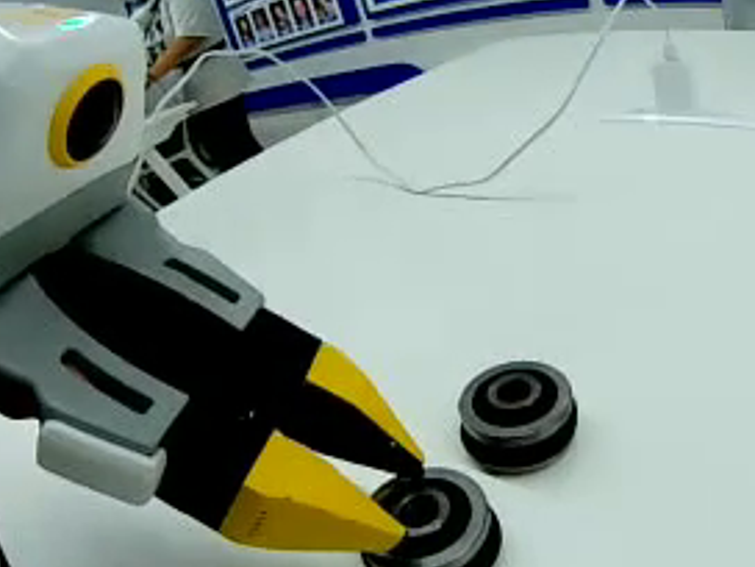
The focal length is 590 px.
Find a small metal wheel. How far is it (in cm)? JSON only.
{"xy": [517, 407], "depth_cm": 19.7}
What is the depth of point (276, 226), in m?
0.50
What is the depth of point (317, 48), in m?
3.01
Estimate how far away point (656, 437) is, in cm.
19.1
